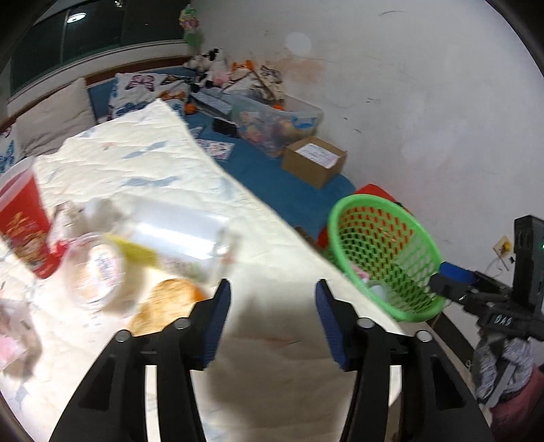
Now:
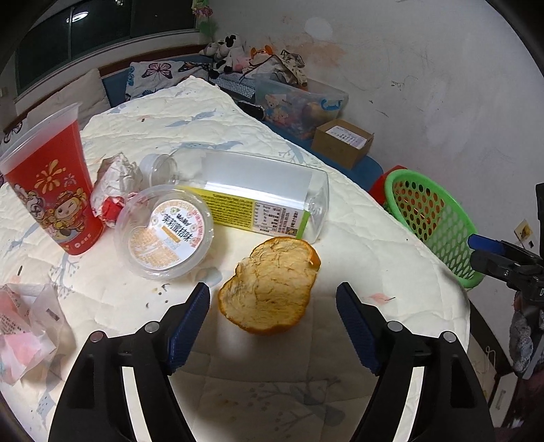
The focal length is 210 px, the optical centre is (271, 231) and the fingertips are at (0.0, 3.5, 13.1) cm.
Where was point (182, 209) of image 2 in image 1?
[107, 253]
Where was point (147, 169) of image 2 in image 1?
[90, 212]
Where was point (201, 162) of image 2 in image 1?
[130, 208]
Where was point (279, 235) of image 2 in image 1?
[176, 278]
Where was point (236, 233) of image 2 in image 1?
[151, 272]
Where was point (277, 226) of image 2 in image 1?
[180, 271]
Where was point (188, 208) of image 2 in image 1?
[111, 253]
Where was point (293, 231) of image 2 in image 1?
[194, 275]
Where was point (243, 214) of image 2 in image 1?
[154, 258]
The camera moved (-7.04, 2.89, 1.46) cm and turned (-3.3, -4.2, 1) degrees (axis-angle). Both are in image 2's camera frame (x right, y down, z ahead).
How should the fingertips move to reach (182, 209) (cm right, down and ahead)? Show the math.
Same point in image 1: (107, 253)
Lens distortion: too large to triangulate
Depth by eye ≈ 13.6 cm
Right of the camera ≈ -6.2 cm
Down from the camera ≈ -1.5 cm
From the fingertips = (right, down, depth) − fingertips = (-6.2, -1.5, 13.6) − (0.0, 3.5, 13.1) = (-6.2, -5.0, 0.5) cm
Is that point where the fingertips would close? no
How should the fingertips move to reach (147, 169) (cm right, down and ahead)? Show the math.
Same point in image 1: (90, 212)
Lens distortion: too large to triangulate
Depth by eye ≈ 14.9 cm
Right of the camera ≈ -10.5 cm
Down from the camera ≈ -5.2 cm
From the fingertips = (right, down, depth) − fingertips = (-10.5, -5.2, 14.9) − (0.0, 3.5, 13.1) = (-10.5, -8.7, 1.8) cm
Is that point where the fingertips would close? no
